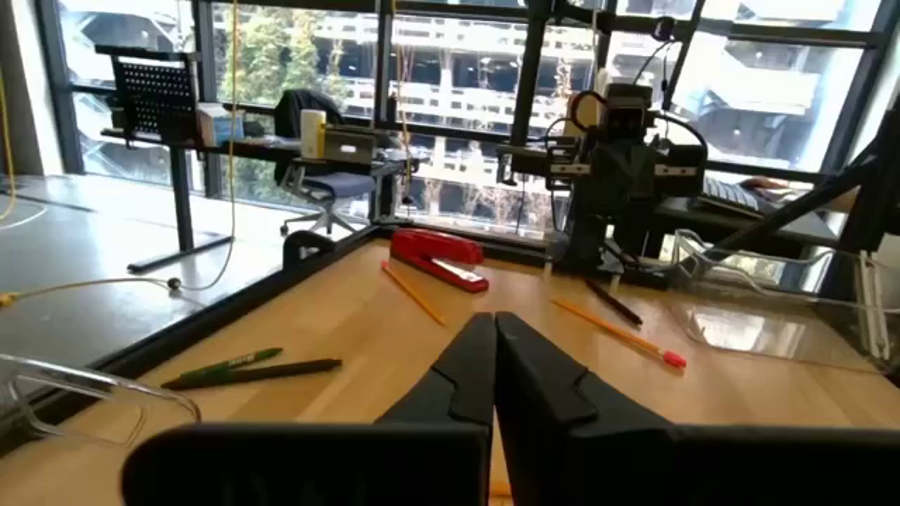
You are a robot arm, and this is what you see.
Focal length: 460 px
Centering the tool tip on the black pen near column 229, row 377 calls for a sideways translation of 8.1 in to the left.
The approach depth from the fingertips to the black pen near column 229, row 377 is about 9.4 in.
